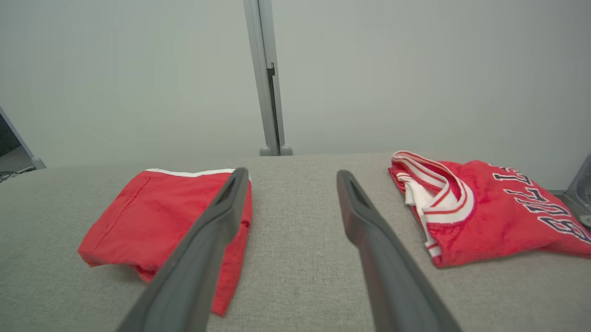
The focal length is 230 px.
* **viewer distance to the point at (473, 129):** 66 centimeters
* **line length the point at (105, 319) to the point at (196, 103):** 62 centimeters
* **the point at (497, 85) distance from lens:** 59 centimeters
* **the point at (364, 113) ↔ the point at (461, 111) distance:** 28 centimeters
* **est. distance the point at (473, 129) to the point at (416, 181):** 52 centimeters
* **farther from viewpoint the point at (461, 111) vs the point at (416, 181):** the point at (461, 111)
